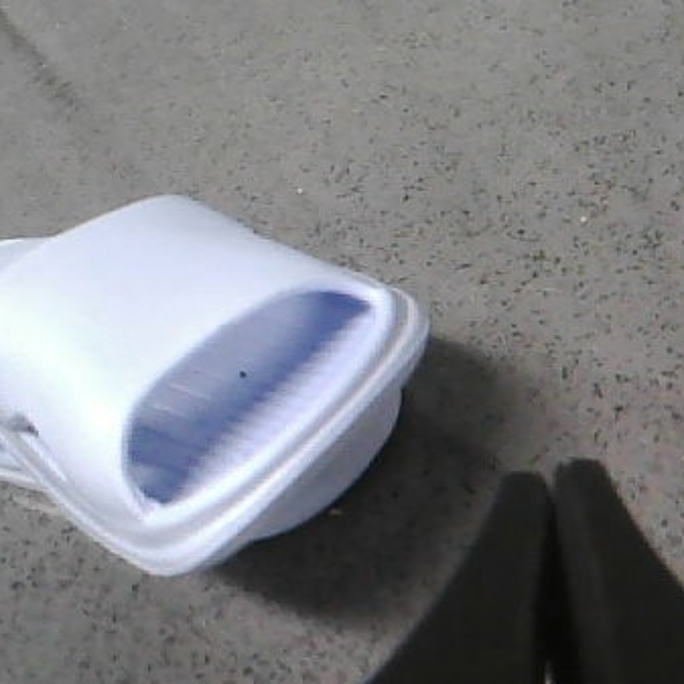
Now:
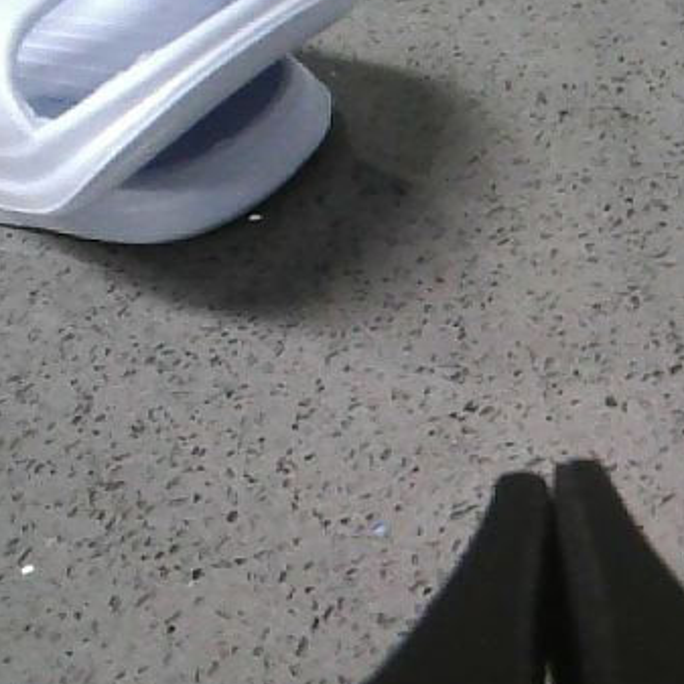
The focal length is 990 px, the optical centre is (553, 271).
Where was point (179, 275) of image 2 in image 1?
[269, 574]
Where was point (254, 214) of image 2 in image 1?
[334, 508]
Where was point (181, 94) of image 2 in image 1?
[285, 483]
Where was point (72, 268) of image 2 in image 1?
hidden
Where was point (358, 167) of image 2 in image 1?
[428, 459]
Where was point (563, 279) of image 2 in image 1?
hidden
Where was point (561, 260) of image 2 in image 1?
hidden
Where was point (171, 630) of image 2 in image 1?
out of view
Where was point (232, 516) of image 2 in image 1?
out of view
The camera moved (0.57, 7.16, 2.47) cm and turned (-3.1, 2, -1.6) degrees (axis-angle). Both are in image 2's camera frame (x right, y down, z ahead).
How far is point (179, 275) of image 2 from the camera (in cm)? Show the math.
In image 1: (269, 574)
Lens distortion: small
Corrected for the turn = (269, 574) rotated by (3.1, -2, 1.6) degrees = (228, 511)
Parallax in y = 511 - 275 = 236 px
Pixels from centre = 511 - 271 = 240 px
Depth = (focal length * move down - pixels from centre * move ahead) / parallax = (990 * 7.16 - 240 * 2.47) / 236 = (7088.4 - 592.8) / 236 = 6495.6 / 236 = 27.5 cm
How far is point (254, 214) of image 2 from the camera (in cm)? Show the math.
In image 1: (334, 508)
Lens distortion: small
Corrected for the turn = (334, 508) rotated by (3.1, -2, 1.6) degrees = (294, 447)
Parallax in y = 447 - 214 = 233 px
Pixels from centre = 447 - 271 = 176 px
Depth = (focal length * move down - pixels from centre * move ahead) / parallax = (990 * 7.16 - 176 * 2.47) / 233 = (7088.4 - 434.72) / 233 = 6653.68 / 233 = 28.6 cm
